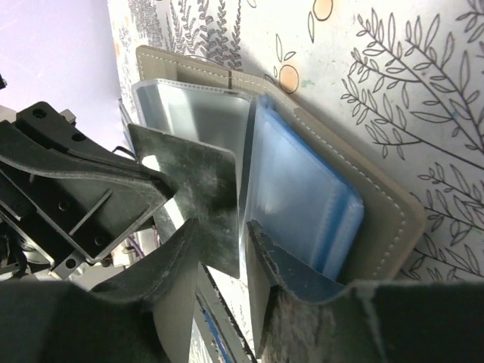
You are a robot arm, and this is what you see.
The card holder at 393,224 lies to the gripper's right.
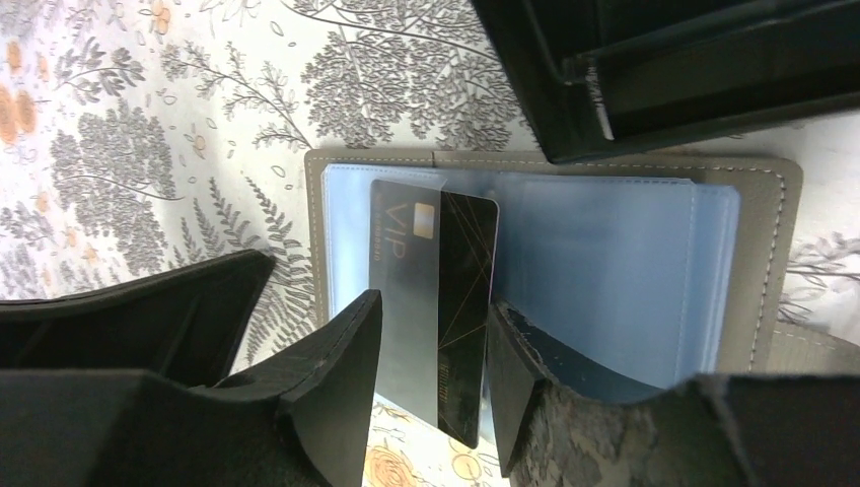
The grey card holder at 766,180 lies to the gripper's right.
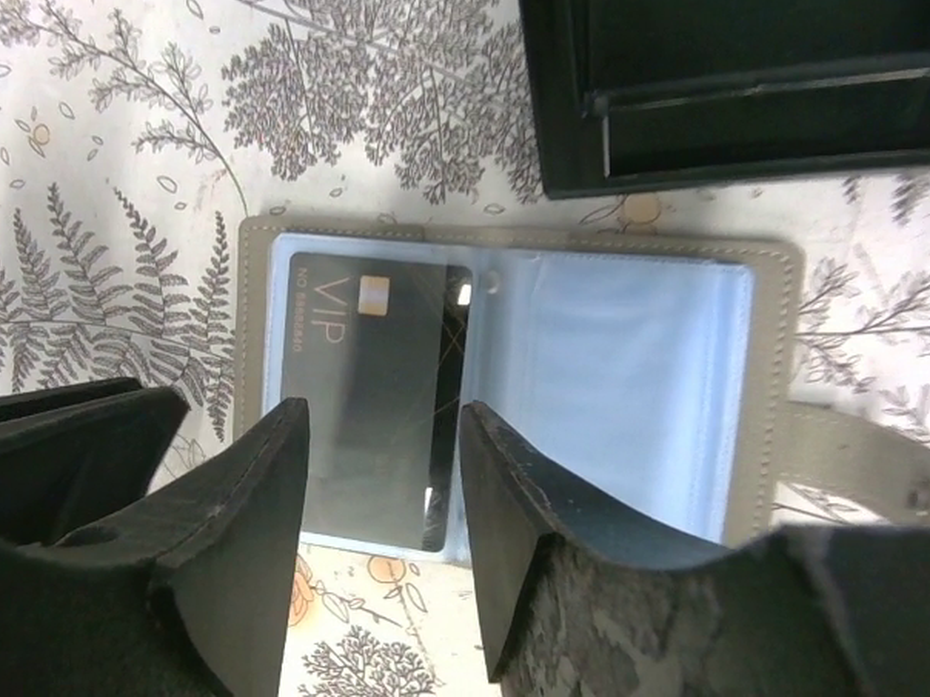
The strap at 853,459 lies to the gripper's right.
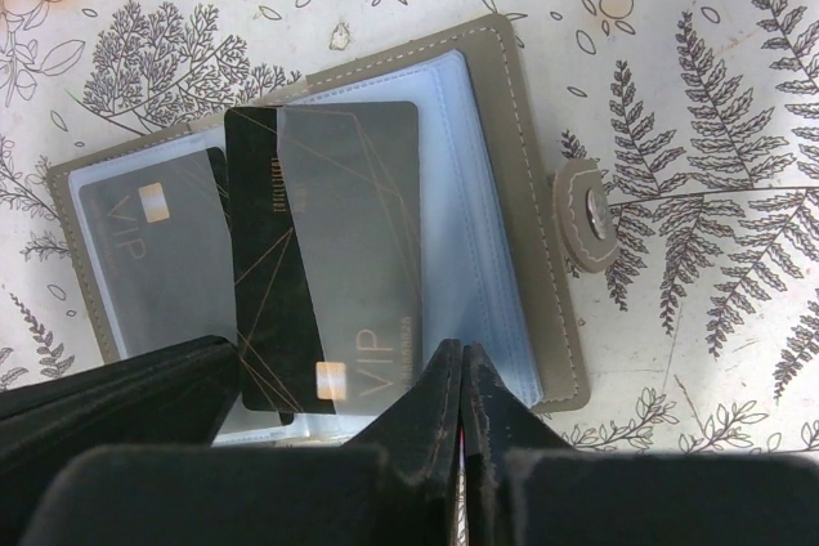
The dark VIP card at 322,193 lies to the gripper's left.
